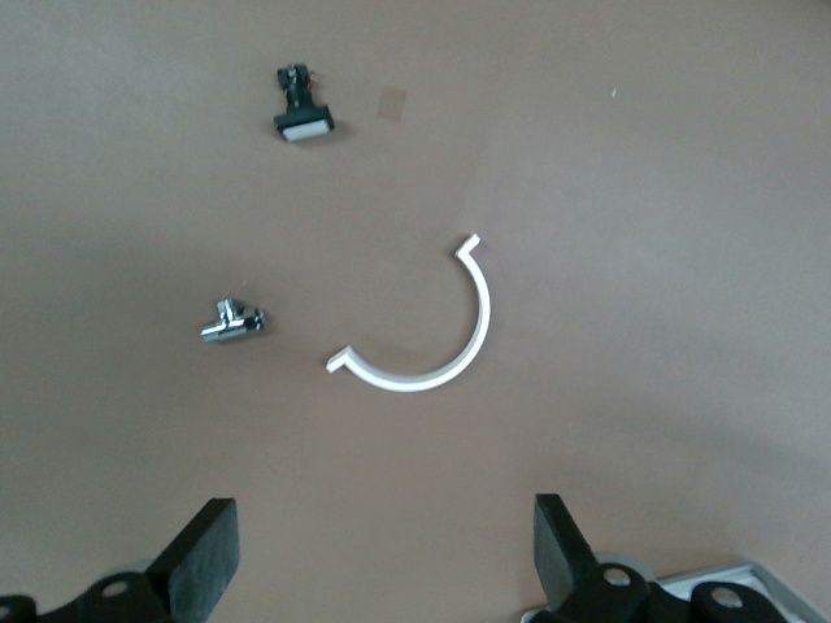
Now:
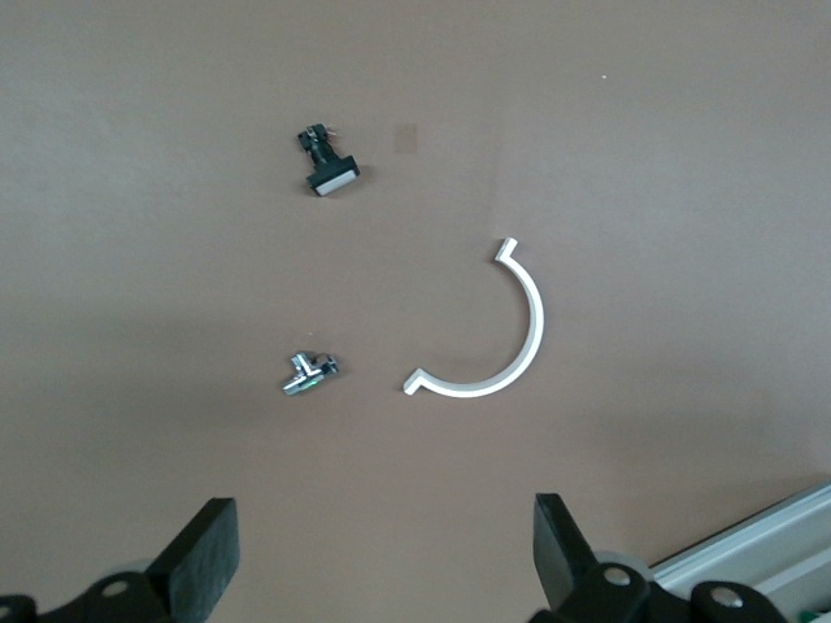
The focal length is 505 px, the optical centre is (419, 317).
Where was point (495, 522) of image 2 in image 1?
[390, 524]
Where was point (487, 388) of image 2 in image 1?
[413, 385]
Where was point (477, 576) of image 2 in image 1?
[358, 574]
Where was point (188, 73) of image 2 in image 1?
out of view
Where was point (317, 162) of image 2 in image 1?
[290, 104]
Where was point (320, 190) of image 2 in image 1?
[287, 134]
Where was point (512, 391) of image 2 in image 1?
[438, 394]
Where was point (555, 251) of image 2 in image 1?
[518, 260]
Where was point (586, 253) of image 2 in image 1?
[550, 271]
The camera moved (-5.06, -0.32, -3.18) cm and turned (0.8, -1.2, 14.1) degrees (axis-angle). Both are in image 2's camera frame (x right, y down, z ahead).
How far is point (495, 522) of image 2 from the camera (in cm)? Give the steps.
In image 1: (390, 524)
Lens distortion: small
Without the rotation = (390, 524) rotated by (-0.8, 1.2, -14.1) degrees = (453, 532)
Disparity in x = 453 - 495 = -42 px
Pixels from centre = 453 - 419 = 34 px
Depth = (focal length * move right - pixels from centre * move ahead) / disparity = (505 * (-5.06) - 34 * (-3.18)) / (-42) = (-2555.3 - (-108.12)) / (-42) = -2447.18 / (-42) = 58.3 cm
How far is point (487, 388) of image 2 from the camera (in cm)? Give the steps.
In image 1: (413, 385)
Lens distortion: small
Without the rotation = (413, 385) rotated by (-0.8, 1.2, -14.1) degrees = (441, 390)
Disparity in x = 441 - 487 = -46 px
Pixels from centre = 441 - 419 = 22 px
Depth = (focal length * move right - pixels from centre * move ahead) / disparity = (505 * (-5.06) - 22 * (-3.18)) / (-46) = (-2555.3 - (-69.96)) / (-46) = -2485.34 / (-46) = 54.0 cm
